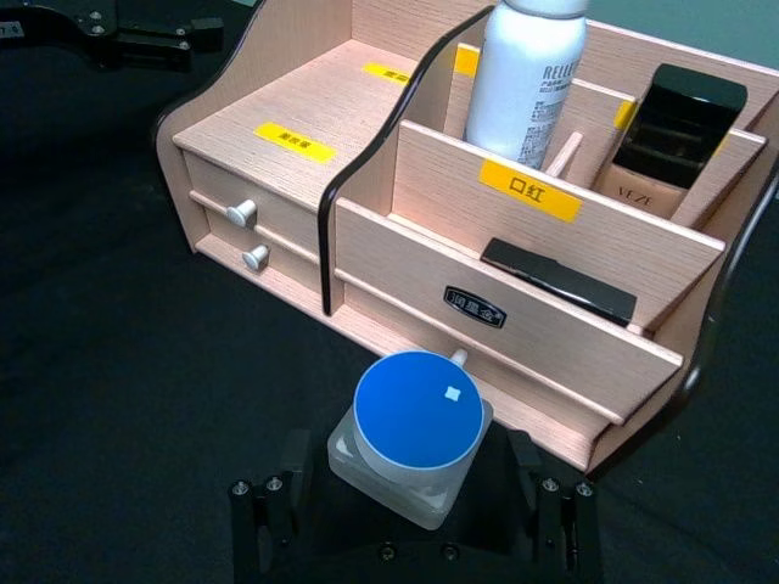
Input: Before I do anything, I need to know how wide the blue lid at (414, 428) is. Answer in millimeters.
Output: 52 mm
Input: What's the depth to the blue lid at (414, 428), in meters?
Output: 0.191 m
